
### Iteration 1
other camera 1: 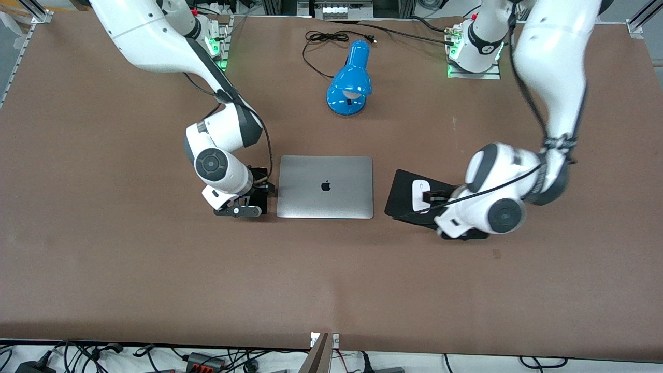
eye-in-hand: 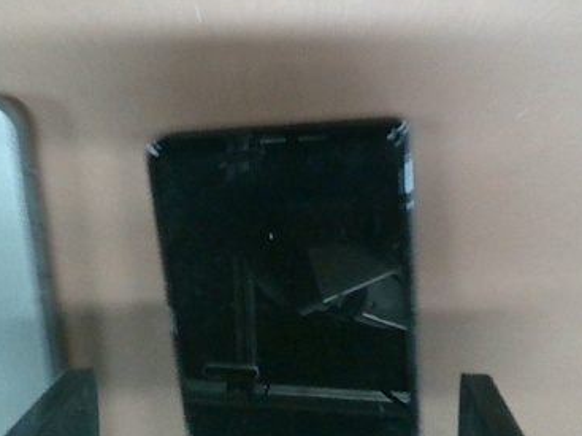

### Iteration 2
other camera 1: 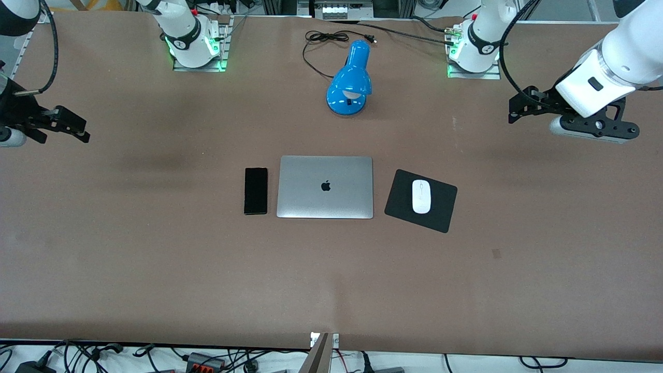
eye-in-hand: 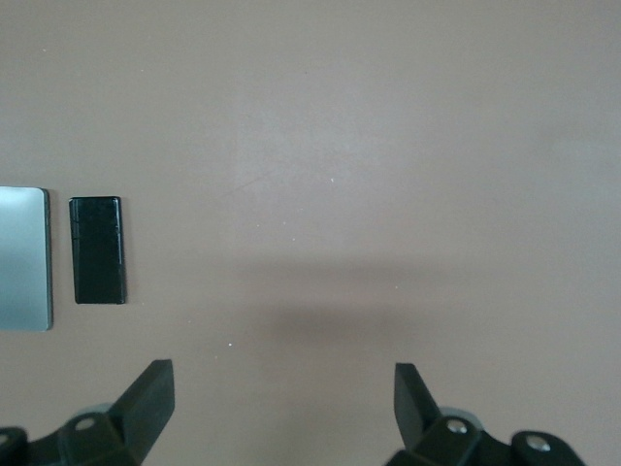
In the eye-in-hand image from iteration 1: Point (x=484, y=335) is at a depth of 0.19 m.
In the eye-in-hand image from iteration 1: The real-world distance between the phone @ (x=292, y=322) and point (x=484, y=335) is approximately 0.06 m.
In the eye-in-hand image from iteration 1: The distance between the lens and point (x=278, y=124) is 0.18 m.
